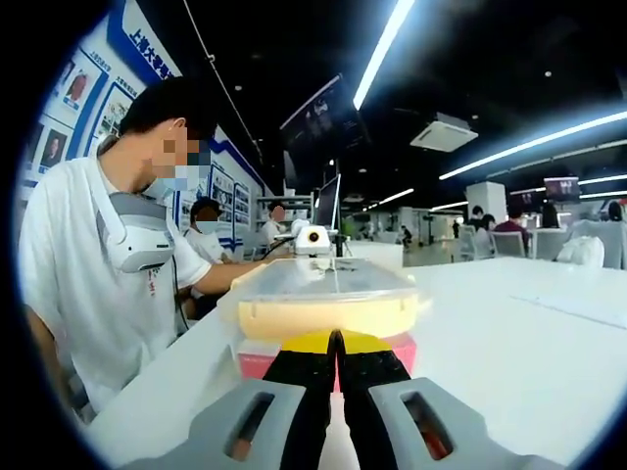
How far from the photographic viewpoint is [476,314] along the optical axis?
0.264 m

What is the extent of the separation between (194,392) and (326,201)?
96.1 centimetres

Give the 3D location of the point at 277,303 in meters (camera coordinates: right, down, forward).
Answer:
(-0.037, 0.045, 0.136)

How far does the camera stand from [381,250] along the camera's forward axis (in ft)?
7.066

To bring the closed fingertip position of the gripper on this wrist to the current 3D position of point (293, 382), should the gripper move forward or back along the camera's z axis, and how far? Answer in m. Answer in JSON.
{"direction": "back", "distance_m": 0.061}

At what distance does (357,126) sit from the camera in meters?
0.780

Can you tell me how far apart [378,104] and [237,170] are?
2.786 metres

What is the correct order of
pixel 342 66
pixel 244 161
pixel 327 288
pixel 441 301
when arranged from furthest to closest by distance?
1. pixel 244 161
2. pixel 342 66
3. pixel 441 301
4. pixel 327 288

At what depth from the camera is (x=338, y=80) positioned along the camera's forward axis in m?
0.715

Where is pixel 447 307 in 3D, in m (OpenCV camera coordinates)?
(0.209, 0.125, 0.317)

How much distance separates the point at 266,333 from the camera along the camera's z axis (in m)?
0.136

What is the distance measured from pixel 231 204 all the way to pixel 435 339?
3755 mm

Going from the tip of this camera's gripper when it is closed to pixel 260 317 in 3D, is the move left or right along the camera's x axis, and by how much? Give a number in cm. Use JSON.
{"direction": "left", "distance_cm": 6.2}

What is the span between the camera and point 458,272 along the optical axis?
0.603m

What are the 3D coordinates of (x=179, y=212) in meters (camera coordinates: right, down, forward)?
(-1.596, -0.273, 1.746)

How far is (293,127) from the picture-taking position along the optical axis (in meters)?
1.075

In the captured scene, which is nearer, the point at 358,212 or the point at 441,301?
the point at 441,301

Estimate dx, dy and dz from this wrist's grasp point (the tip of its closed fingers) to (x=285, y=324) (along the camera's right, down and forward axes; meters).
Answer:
(-0.043, 0.005, 0.007)

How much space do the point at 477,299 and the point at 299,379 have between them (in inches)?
16.33

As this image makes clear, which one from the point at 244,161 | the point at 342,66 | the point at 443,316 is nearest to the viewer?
the point at 443,316

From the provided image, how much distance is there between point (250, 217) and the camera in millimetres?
4542

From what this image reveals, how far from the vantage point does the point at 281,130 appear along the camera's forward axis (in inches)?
46.17

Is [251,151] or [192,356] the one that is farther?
[251,151]

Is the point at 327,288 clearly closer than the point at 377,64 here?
Yes

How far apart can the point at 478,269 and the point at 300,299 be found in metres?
0.727

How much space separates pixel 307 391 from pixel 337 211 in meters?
0.840

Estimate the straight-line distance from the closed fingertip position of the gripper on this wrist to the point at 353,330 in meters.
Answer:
0.009
